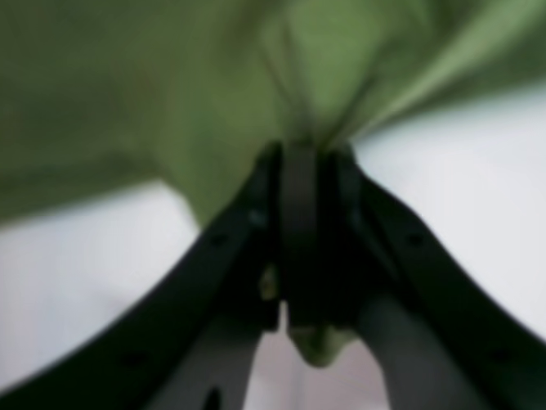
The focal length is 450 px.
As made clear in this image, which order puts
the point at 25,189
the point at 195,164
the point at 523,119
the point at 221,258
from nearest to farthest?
the point at 221,258 < the point at 523,119 < the point at 195,164 < the point at 25,189

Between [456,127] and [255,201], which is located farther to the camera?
[456,127]

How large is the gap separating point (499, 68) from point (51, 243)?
0.804 ft

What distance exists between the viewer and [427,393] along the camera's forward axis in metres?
0.067

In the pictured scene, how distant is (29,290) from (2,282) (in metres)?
0.031

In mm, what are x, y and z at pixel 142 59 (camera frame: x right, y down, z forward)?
(-57, -65, 206)

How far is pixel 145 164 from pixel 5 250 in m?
0.143

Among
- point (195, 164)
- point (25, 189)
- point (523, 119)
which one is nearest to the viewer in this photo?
point (523, 119)

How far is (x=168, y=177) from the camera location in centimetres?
20.1

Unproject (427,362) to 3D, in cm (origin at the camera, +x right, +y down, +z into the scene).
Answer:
(2.3, 2.3, 6.5)

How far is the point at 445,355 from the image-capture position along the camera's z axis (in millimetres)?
59

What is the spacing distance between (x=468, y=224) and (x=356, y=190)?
0.207ft

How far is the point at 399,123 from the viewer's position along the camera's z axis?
139 millimetres

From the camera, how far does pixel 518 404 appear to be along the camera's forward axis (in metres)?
0.048

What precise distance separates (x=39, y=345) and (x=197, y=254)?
9.69 inches

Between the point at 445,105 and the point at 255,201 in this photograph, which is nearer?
the point at 255,201

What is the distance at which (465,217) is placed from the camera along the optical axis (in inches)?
5.45

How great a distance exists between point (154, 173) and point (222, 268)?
0.138 metres

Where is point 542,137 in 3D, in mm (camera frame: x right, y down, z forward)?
(80, -20, 125)

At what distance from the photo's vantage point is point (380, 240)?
0.277 ft

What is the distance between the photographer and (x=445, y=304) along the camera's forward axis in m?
0.065

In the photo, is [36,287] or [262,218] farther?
[36,287]

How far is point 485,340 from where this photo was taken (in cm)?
5.8
